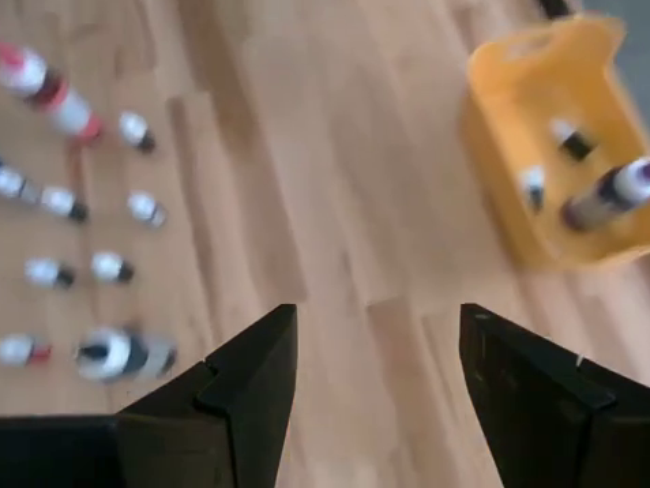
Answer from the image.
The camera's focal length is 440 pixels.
viewer distance to the point at 333,161 (centimeters):
42.2
depth to the point at 188,391 (centimeters):
6.4
distance camera to the point at 217,87 (centimeters):
44.4
the point at 127,56 depth (centimeters):
45.5
